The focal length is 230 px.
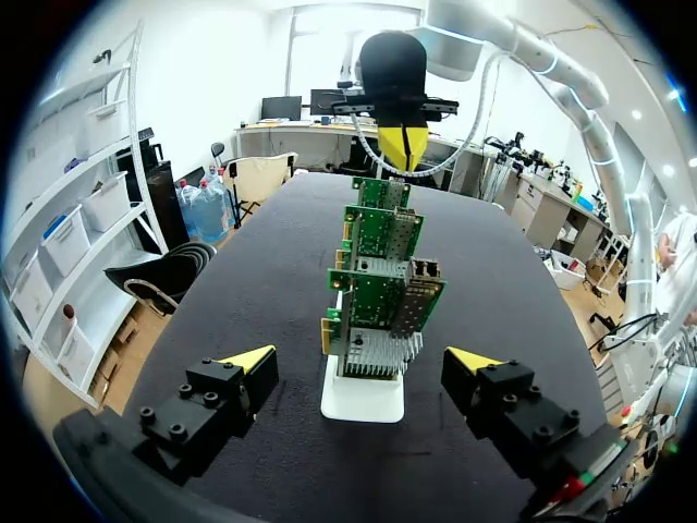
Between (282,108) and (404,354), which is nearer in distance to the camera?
(404,354)

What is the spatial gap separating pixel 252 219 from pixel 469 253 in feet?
1.47

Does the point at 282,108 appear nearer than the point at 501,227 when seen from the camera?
No

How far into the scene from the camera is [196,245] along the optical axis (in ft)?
2.34

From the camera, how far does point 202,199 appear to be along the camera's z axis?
1.37 m

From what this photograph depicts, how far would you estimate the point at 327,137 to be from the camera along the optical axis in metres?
2.64

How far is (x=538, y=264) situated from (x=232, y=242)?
65.9cm

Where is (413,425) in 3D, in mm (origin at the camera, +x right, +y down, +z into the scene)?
(53, 155, 180)

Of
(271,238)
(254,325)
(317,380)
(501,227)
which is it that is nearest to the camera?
(317,380)

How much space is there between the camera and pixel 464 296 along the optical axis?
1.066ft

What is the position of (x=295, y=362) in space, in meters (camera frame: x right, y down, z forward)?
(-0.068, 0.102, 0.224)

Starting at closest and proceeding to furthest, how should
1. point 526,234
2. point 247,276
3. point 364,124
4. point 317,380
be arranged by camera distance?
point 317,380
point 247,276
point 526,234
point 364,124

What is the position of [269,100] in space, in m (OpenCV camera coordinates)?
(-1.221, -2.255, 2.343)

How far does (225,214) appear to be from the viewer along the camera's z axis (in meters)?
1.57

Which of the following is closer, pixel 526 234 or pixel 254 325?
pixel 254 325

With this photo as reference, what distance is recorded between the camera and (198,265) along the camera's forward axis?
0.65 m

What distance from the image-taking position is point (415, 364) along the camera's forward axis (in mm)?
235

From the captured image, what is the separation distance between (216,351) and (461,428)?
280 millimetres

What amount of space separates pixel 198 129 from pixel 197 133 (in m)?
0.05

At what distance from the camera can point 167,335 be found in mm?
208

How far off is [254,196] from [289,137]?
1.83 meters

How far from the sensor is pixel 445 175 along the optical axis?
2.50 m

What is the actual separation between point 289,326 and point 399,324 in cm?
16.9
